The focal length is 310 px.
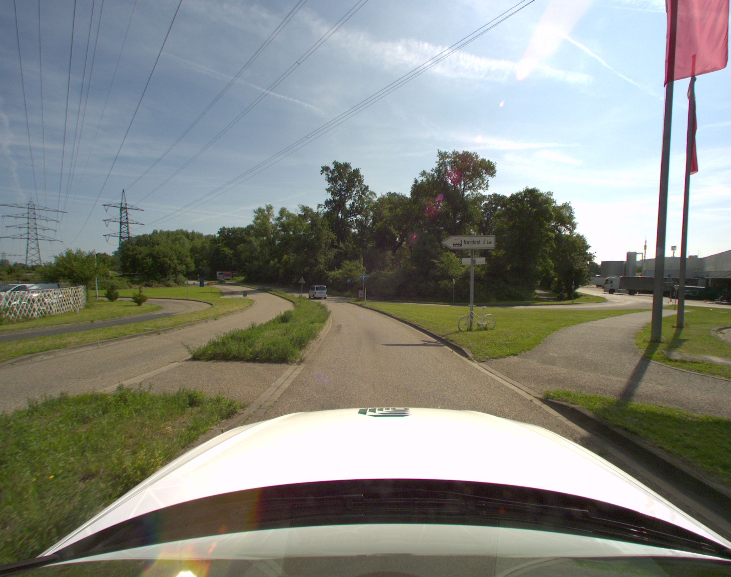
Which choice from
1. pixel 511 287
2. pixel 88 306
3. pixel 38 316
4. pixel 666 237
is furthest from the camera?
pixel 511 287

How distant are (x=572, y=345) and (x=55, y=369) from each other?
12603mm

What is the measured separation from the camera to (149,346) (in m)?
10.0

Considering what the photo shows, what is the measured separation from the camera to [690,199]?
42.6 feet

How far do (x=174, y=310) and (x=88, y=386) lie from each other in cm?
3102

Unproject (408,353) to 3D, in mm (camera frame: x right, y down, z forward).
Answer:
(1208, 1753, 8464)

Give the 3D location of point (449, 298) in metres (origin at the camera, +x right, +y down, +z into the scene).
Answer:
(11.18, 1.35, 40.49)

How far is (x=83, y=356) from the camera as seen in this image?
8.71 metres

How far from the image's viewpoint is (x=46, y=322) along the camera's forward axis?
18.8m

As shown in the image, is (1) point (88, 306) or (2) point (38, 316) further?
(1) point (88, 306)

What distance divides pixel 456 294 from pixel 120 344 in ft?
116

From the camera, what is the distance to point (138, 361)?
24.4ft

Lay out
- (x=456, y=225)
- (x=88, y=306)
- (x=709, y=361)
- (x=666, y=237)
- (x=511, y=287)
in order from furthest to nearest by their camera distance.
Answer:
(x=456, y=225) → (x=511, y=287) → (x=88, y=306) → (x=666, y=237) → (x=709, y=361)

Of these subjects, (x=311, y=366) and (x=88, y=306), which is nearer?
(x=311, y=366)

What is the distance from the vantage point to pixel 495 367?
6.73 metres

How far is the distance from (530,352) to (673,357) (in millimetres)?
2709

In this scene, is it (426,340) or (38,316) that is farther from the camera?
(38,316)

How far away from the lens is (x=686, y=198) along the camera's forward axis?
13.0m

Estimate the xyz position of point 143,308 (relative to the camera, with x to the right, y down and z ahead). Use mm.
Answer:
(-20113, 1855, 29538)

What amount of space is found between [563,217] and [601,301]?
1363 centimetres

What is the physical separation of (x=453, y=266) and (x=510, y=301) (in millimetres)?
8818

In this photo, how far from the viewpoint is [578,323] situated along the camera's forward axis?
1452 cm

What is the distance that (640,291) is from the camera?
65469 millimetres
